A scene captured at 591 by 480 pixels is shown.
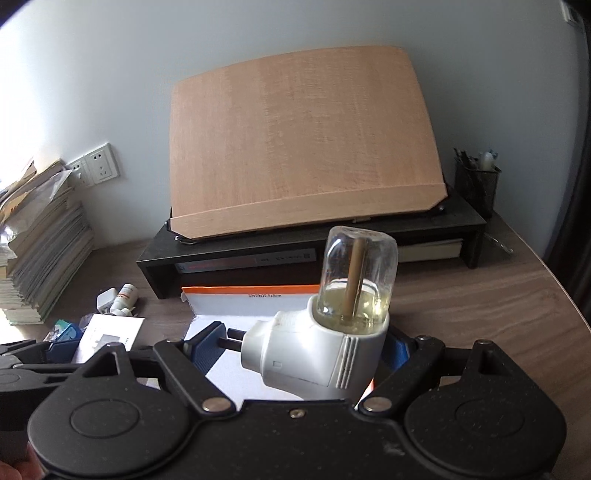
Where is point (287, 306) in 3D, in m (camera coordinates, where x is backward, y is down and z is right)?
(-0.312, 0.054, -0.011)

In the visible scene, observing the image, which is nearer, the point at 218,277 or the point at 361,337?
the point at 361,337

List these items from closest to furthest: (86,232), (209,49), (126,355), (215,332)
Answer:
(126,355) → (215,332) → (209,49) → (86,232)

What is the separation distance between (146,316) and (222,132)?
0.292 meters

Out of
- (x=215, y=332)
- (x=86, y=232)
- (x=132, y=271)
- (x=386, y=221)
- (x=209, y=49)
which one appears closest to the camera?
(x=215, y=332)

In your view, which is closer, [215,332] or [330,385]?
[330,385]

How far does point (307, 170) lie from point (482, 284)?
27.8 centimetres

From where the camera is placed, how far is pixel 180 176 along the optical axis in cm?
36.4

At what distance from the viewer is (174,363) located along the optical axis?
0.075 m

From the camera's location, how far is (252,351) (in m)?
0.106

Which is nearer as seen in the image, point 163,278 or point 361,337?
point 361,337

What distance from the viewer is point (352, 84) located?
327 millimetres

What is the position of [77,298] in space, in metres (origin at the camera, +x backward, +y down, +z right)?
(-0.431, 0.082, -0.450)

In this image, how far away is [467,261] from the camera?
1.107ft

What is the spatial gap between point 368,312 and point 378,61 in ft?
1.283

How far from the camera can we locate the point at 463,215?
1.020 ft

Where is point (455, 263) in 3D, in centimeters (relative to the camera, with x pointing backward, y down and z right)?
(-34.7, 0.7, 22.6)

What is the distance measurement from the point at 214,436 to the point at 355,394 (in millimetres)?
67

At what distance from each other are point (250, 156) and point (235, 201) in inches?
2.56

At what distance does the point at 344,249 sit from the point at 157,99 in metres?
0.503

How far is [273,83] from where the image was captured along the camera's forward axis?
0.340 m

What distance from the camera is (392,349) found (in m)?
0.103

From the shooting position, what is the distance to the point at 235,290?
314 mm
